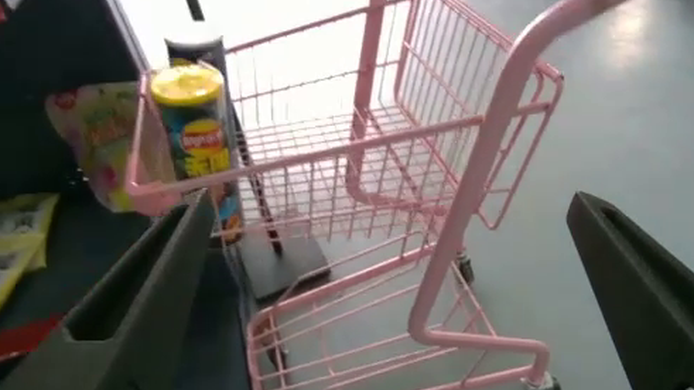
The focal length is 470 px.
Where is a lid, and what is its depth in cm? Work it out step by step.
Position in the image: (187, 85)
Edge pixels: (150, 84), (222, 84)
Apparent size = 222 - 150 = 72 px
Real size ≈ 6.5 cm
Distance from the camera = focal length · real size / apparent size = 470 · 6.5 / 72 = 42.4 cm
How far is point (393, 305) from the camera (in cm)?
122.4
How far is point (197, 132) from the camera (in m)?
0.448
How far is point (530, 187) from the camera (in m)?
1.487
